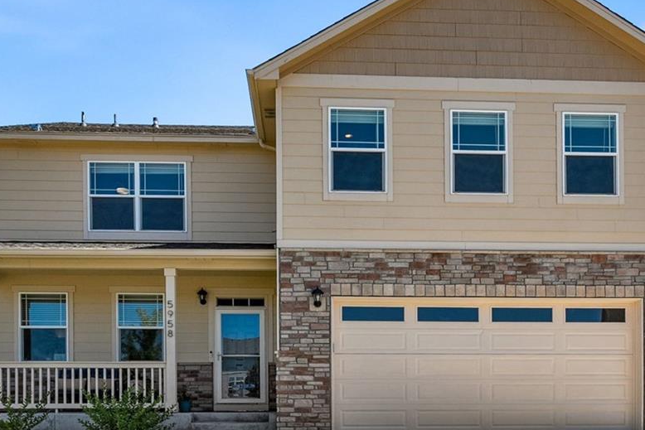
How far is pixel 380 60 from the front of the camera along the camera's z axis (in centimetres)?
1165

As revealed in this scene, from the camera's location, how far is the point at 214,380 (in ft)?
42.4

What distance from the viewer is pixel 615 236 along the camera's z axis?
450 inches

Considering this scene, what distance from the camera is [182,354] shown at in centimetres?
1299

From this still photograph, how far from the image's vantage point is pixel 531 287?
36.8 feet

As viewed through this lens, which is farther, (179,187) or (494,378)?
(179,187)

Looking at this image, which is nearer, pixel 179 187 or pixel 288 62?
pixel 288 62

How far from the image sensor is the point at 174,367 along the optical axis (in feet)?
38.0

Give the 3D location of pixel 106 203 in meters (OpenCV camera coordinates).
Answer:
(-4.38, -0.21, 13.68)

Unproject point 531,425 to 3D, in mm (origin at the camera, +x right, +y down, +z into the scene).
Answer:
(3594, 3608, 11065)

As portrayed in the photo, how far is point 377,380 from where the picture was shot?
1108 cm

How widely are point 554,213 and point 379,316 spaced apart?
3.48m

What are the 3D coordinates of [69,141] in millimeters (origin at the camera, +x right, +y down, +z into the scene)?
(-5054, -1439, 13591)

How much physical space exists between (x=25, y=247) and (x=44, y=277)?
1.74 m

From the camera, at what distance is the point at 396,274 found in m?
11.1

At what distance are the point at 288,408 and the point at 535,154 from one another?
602 cm

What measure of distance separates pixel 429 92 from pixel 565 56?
2505mm

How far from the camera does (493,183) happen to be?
11.5m

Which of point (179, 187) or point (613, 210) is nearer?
point (613, 210)

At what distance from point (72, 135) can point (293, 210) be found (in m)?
5.16

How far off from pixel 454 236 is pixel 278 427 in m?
4.38
